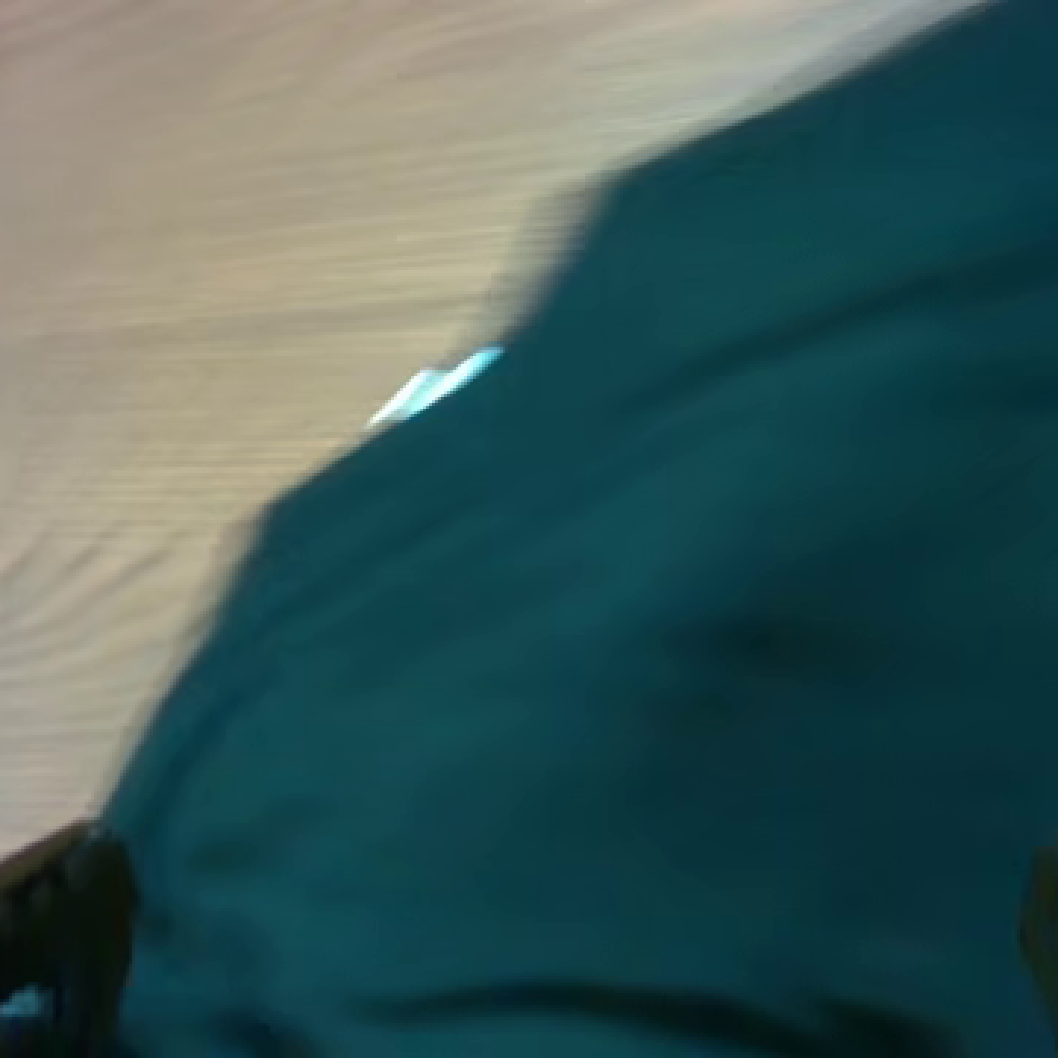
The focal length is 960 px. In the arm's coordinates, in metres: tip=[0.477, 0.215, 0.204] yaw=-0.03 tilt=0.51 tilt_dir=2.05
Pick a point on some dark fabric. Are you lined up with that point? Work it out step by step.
Dark fabric: at (953, 518)
Going straight down, the gripper lands at: (758, 647)
Offset right in the picture: about 0.057 m
Offset up in the picture: about 0.041 m
Picture right, in the arm's axes = (cos(yaw), sin(yaw)) = (cos(-0.03), sin(-0.03)) = (1.000, -0.030)
Picture up, in the arm's axes = (-sin(yaw), cos(yaw)) = (0.030, 1.000)
Move = offset right * picture right + offset up * picture up = 0.057 * (1.000, -0.030) + 0.041 * (0.030, 1.000) = (0.058, 0.039) m
Target = tip + move = (0.477, 0.215) + (0.058, 0.039) = (0.535, 0.254) m
Length of the move = sqrt(0.058^2 + 0.039^2) = 0.070 m
Lined up (within 0.02 m)? 0.070 >= 0.02, so no
